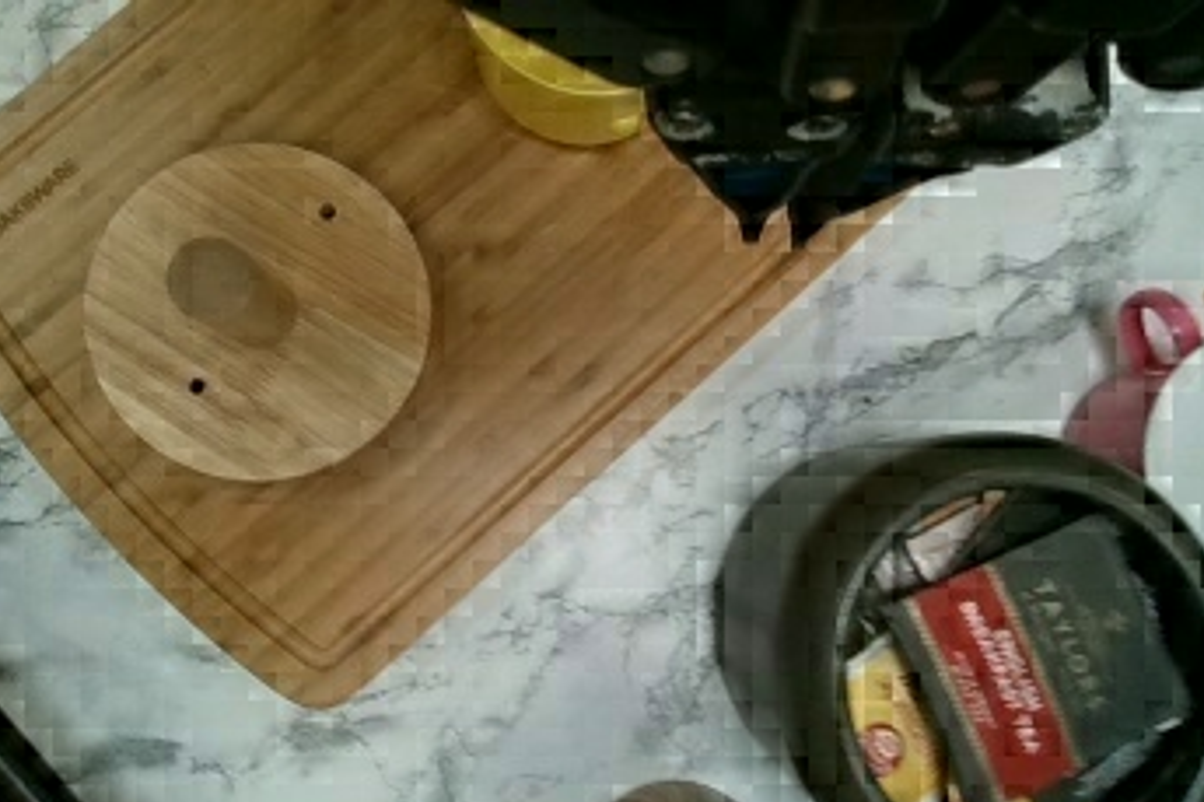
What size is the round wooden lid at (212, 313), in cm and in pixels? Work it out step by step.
True span ~ 14.1 cm
Endpoints: (85, 313), (428, 313)
Span in the image = 428 - 85 = 343 px
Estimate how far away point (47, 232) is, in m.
0.476
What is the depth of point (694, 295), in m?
0.490
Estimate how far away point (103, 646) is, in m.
0.481
